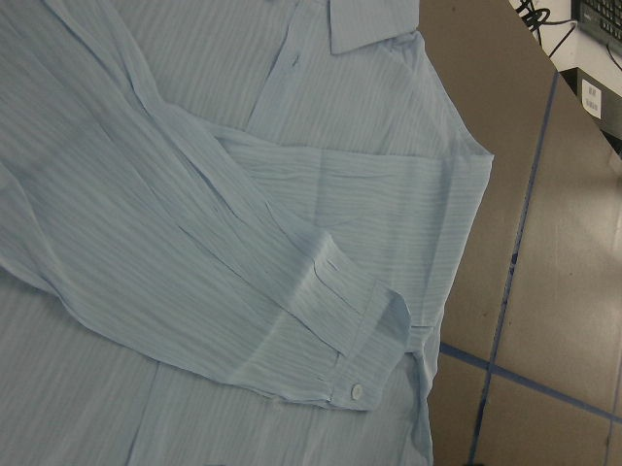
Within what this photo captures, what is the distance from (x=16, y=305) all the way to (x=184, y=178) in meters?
0.12

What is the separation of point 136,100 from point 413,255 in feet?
0.90

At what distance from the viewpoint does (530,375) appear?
0.57 metres

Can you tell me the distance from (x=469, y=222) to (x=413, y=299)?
100 mm

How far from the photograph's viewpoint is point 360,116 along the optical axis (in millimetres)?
383

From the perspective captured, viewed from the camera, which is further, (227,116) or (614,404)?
(614,404)

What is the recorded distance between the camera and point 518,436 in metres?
0.56

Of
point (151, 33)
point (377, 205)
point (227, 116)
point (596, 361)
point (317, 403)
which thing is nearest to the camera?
point (151, 33)

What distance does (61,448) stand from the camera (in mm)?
245

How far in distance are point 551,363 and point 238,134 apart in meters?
0.54

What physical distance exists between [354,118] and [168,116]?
0.16 meters

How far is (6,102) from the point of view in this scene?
226mm

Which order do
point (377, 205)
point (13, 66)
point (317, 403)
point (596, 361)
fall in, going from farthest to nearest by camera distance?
point (596, 361) → point (377, 205) → point (317, 403) → point (13, 66)

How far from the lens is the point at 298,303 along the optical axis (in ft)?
1.11

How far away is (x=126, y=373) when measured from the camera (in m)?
0.27

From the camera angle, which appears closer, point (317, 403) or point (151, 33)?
point (151, 33)

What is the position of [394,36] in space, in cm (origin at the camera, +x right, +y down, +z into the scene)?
(7.4, -18.0, 40.7)

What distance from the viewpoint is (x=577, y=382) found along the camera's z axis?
661mm

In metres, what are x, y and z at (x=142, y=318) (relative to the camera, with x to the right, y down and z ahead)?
(-0.101, 0.050, 0.270)

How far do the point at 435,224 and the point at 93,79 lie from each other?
316 millimetres

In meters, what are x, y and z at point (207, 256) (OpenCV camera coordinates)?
(-0.068, 0.014, 0.294)

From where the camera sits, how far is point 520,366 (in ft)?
1.82

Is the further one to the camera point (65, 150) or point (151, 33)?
point (151, 33)
